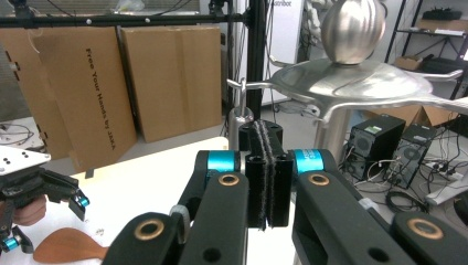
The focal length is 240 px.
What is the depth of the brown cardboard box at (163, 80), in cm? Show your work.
Actual size ≈ 74.1 cm
Edge pixels: (133, 86), (220, 69)
Size in the image = sqrt((220 - 133)^2 + (86 - 69)^2) = 89 px
Depth = focal length * actual size / size in the image = 240 * 74.1 / 89 = 199.8 cm
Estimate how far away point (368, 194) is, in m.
1.522
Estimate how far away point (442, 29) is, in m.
2.364
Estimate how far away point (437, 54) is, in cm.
250.5
